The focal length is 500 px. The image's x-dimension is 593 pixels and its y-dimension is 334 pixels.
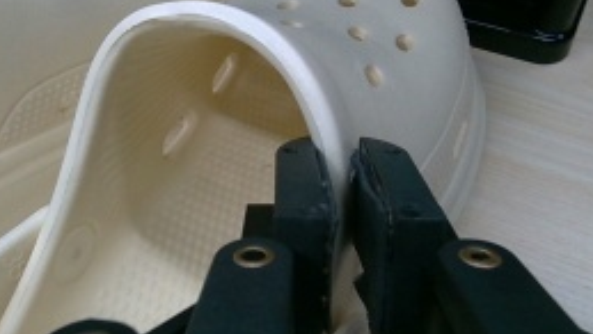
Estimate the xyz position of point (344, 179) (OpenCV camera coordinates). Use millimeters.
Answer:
(9, 2, 94)

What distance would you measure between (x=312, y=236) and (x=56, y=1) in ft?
0.469

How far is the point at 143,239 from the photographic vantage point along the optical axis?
167 mm

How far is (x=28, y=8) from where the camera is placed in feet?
0.530

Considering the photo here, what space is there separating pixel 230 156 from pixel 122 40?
0.227 ft

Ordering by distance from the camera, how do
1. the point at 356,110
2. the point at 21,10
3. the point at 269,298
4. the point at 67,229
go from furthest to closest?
the point at 21,10 > the point at 67,229 > the point at 356,110 > the point at 269,298

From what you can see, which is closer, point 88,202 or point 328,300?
point 328,300

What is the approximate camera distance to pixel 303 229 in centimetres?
7.5

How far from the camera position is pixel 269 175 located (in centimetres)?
18.6

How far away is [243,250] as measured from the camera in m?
0.072

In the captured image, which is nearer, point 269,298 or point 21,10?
point 269,298

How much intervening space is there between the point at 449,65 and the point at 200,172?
0.093m

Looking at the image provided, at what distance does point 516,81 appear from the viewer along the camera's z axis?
8.60 inches

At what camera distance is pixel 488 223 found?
183mm

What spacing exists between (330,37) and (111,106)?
0.064 m

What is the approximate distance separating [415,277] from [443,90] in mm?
91

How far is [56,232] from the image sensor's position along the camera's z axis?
13.4 cm

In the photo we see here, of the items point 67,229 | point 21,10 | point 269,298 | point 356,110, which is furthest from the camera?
point 21,10

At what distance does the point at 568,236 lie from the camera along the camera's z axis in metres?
0.176

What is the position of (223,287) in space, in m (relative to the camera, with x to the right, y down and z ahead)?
(-0.009, 0.015, 0.064)

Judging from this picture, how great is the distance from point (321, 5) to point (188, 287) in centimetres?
10.1

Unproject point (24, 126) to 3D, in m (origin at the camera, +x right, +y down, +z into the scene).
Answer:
(-0.097, -0.014, 0.175)

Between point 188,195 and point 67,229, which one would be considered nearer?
point 67,229
